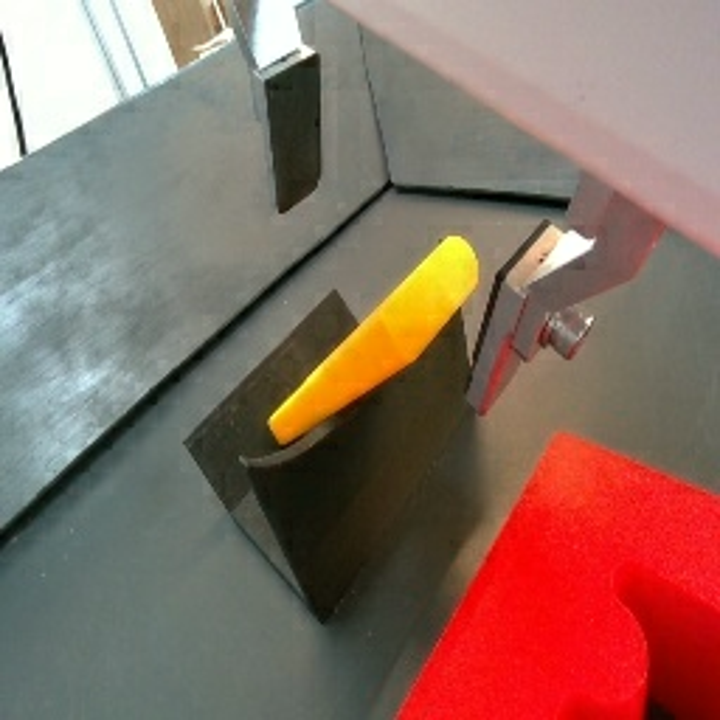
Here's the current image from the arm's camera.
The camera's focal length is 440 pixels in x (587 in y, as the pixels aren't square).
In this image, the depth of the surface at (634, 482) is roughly 130mm.
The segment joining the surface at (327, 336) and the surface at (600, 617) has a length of 199mm.
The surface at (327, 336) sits 283mm from the camera.
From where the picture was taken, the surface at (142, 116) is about 416mm away.
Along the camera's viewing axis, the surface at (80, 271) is 358mm out.
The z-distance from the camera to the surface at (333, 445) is 174mm.
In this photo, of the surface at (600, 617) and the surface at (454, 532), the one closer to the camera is the surface at (600, 617).
